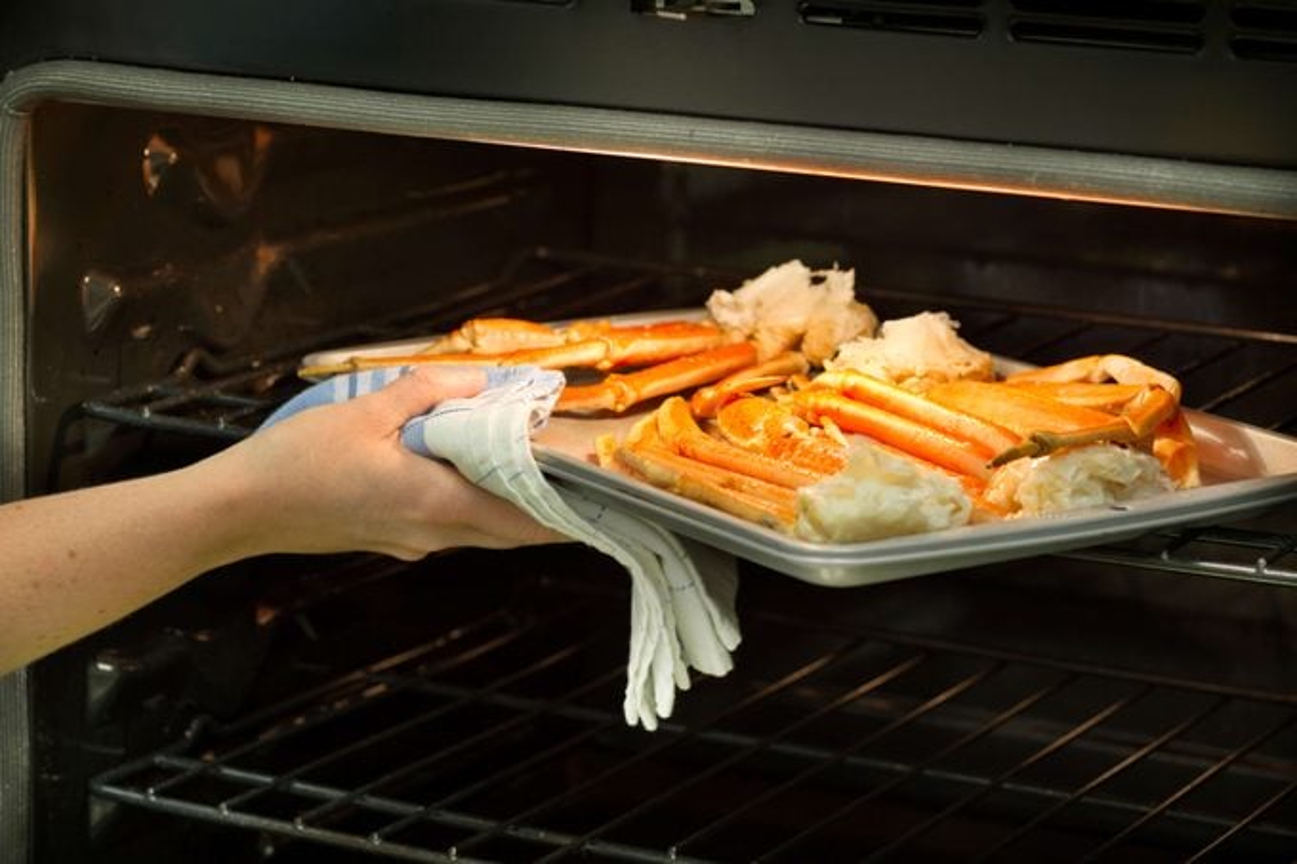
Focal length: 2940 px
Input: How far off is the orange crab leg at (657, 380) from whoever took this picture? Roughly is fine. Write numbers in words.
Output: one hundred forty-seven centimetres
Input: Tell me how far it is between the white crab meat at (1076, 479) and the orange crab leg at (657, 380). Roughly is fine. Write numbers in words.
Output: twenty-eight centimetres
